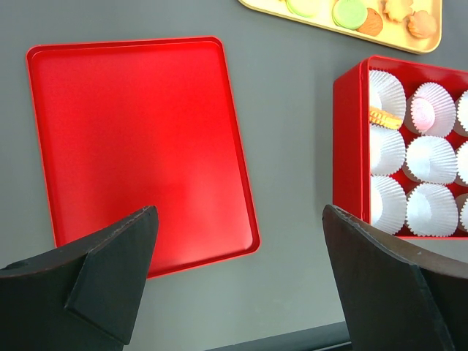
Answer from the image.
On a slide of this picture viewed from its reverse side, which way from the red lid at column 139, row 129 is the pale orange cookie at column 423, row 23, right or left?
left
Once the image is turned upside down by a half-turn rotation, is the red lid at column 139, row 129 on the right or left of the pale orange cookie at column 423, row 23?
right
